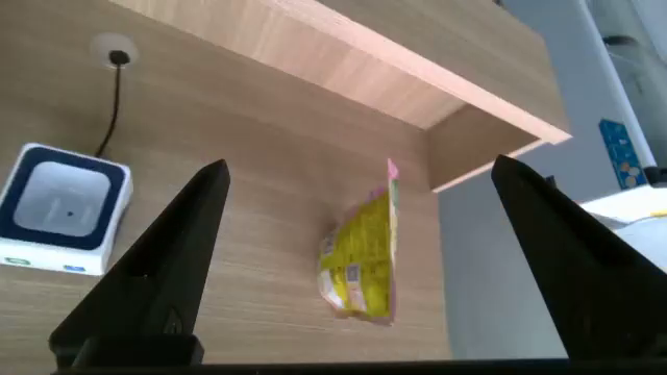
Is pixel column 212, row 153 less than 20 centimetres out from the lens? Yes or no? no
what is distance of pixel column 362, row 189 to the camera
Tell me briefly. About 55.2 centimetres.
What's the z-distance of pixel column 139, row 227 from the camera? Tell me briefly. Estimated at 37.2 centimetres.
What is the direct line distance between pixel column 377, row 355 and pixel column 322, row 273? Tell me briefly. Around 15.1 centimetres.
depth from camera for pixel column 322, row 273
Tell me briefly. Somewhere near 44.1 centimetres.
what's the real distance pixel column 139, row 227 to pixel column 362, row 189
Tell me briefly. Estimated: 32.0 centimetres.
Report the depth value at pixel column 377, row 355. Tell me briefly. Roughly 47.5 centimetres.
